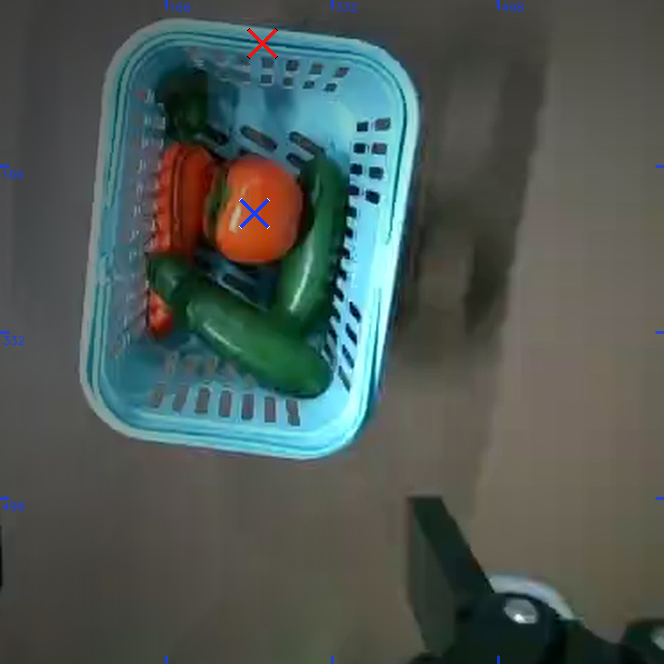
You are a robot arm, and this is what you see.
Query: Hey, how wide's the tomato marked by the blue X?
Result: 60 mm
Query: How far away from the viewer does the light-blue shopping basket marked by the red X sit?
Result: 428 mm
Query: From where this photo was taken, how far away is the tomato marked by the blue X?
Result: 513 mm
